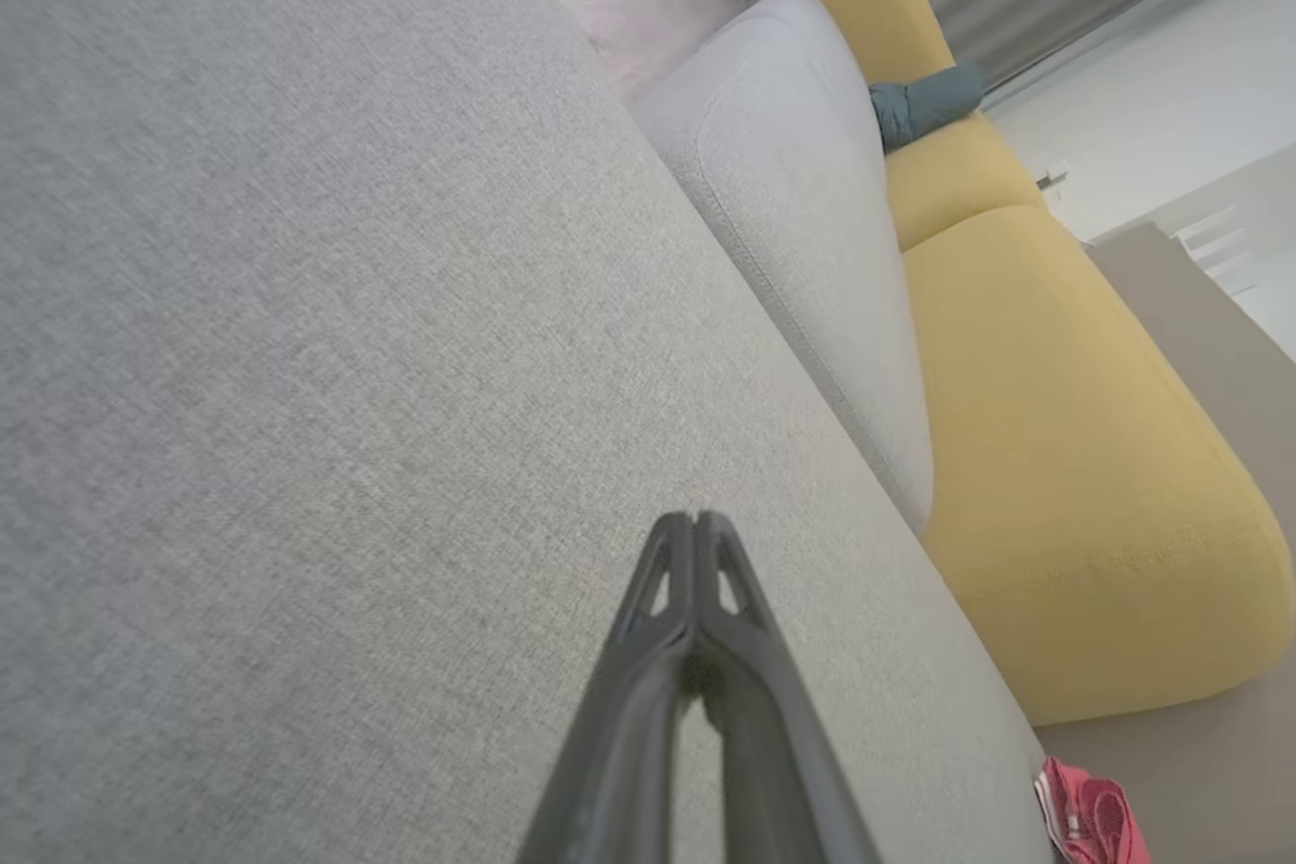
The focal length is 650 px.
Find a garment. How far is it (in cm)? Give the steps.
Pixel: (1098, 830)
Edge pixels: (1057, 854), (1138, 829)
Size in pixels = sqrt((1138 - 1057)^2 + (854 - 829)^2) = 85 px
True size: about 6.3 cm
Depth = focal length * true size / size in pixels = 650 * 6.3 / 85 = 48.2 cm
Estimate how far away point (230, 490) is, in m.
0.129
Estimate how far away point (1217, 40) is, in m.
2.158
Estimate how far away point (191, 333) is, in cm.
13.2
